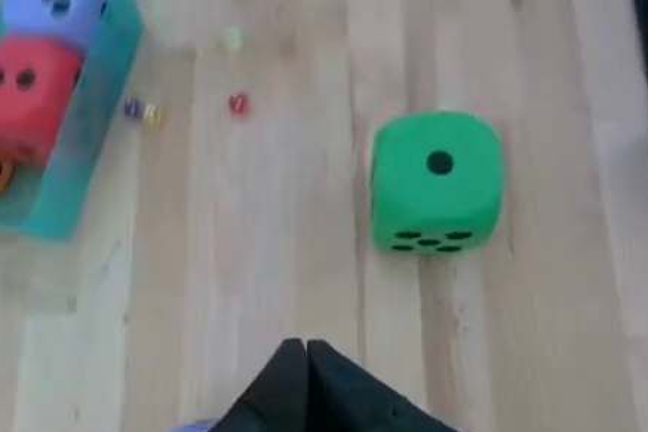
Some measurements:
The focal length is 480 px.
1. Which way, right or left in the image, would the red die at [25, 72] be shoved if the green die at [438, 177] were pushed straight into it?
Left.
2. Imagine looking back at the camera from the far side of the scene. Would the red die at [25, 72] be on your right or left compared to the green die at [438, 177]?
Right.
